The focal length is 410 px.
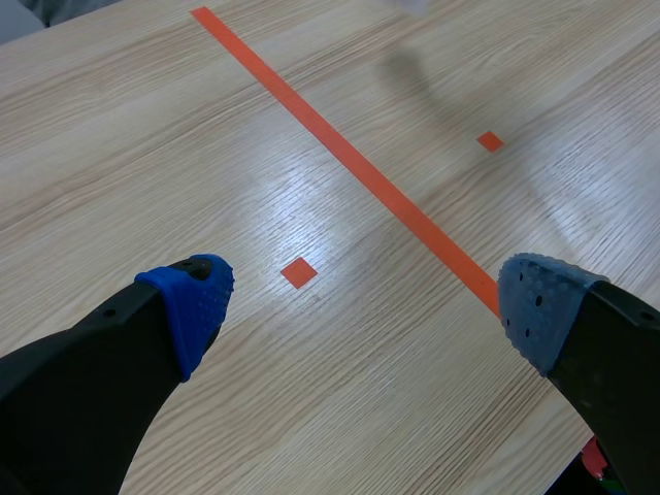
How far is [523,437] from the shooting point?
255 millimetres

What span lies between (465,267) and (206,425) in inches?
8.32

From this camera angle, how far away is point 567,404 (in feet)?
0.86

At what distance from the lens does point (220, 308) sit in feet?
0.36

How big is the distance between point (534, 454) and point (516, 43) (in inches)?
15.39

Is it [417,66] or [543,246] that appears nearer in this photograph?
[543,246]

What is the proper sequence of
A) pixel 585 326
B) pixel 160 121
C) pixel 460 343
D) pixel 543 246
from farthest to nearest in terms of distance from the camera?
pixel 160 121 > pixel 543 246 > pixel 460 343 > pixel 585 326

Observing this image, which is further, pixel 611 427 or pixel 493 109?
pixel 493 109

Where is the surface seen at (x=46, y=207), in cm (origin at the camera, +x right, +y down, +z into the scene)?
(-22.8, -3.8, 32.0)

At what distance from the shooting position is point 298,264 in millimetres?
304

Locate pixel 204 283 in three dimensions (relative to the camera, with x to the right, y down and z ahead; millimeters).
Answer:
(-32, 7, 102)

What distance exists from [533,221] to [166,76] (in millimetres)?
358

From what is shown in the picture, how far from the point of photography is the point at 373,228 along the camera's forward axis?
31.9 centimetres

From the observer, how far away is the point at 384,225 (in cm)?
32.1

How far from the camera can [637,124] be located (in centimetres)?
37.5

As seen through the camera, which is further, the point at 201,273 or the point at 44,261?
the point at 44,261

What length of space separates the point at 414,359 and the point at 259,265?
130 millimetres

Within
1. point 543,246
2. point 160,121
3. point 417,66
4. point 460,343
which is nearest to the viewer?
point 460,343

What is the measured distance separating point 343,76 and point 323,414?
0.31 meters

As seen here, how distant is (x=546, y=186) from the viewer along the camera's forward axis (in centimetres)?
34.2

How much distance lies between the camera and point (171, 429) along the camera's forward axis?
9.92 inches

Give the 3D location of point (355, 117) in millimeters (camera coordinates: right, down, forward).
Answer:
(20, -127, 369)

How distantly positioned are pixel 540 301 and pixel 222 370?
221 mm
